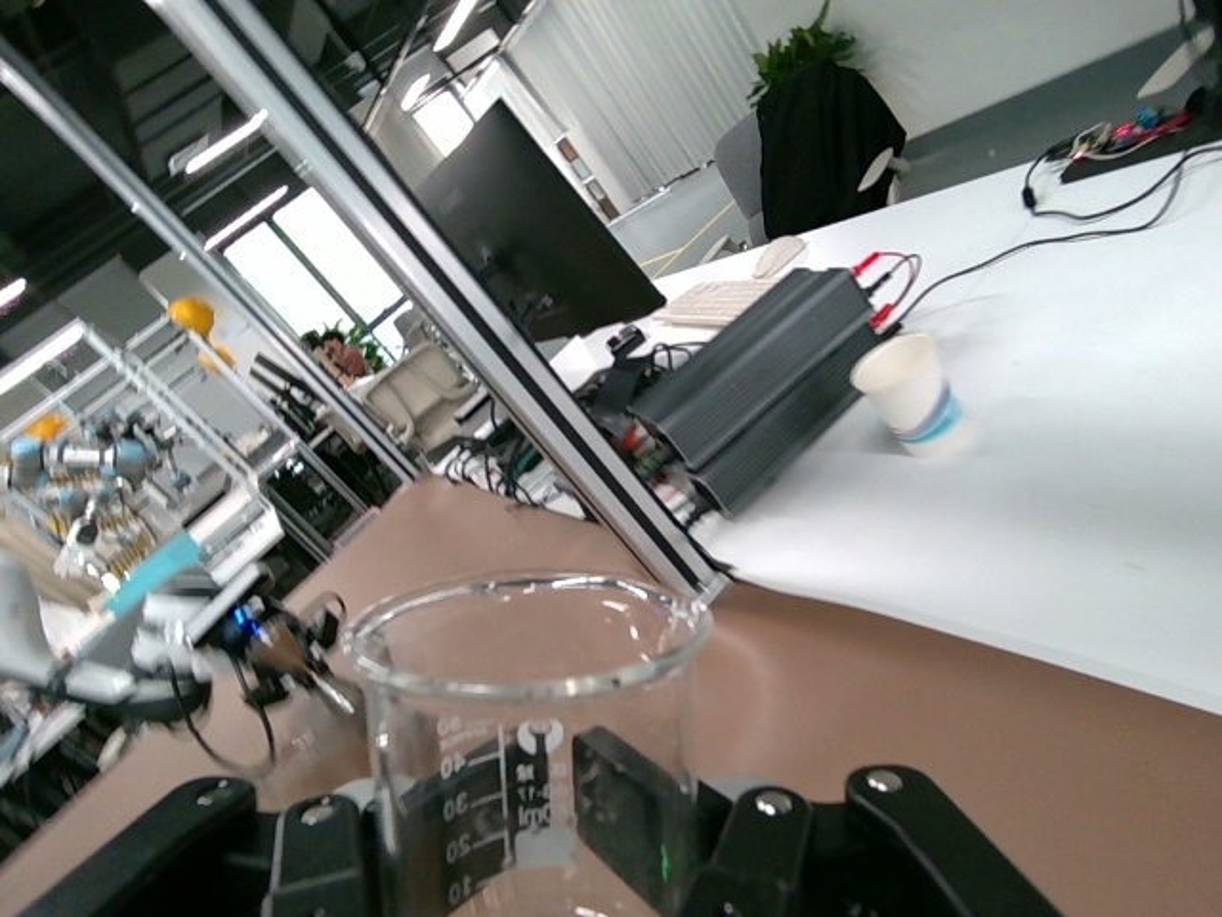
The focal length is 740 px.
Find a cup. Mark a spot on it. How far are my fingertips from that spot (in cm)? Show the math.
Where the fingertips would meet: pixel (566, 730), depth ≈ 16.4 cm
Cup: pixel (527, 698), depth ≈ 9.5 cm
Forward = object depth − fingertip depth = 9.5 − 16.4 = -6.9 cm
Right of the fingertips ≈ 0.0 cm
Down from the fingertips ≈ -2.9 cm
Total distance = √(forward² + right² + down²) = √((-6.9)² + 0.0² + (-2.9)²) = 7.5 cm
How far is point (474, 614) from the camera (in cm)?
13.6
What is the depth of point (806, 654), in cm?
51.1
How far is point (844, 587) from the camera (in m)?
0.558
